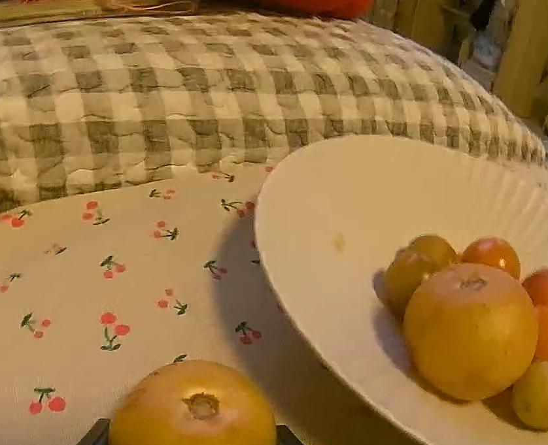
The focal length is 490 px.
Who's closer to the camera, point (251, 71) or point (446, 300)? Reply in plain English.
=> Of point (251, 71) and point (446, 300), the one in front from the camera's view is point (446, 300).
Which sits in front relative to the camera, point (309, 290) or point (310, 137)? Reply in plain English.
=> Comparing point (309, 290) with point (310, 137), the nearer to the camera is point (309, 290).
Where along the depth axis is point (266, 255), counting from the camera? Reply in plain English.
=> Point (266, 255) appears at a camera distance of 17.2 cm.
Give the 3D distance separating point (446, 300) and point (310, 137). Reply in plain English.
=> The real-world distance between point (446, 300) and point (310, 137) is approximately 18.0 cm.
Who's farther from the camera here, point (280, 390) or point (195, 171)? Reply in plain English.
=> Checking point (280, 390) against point (195, 171), the farther from the camera turns out to be point (195, 171).
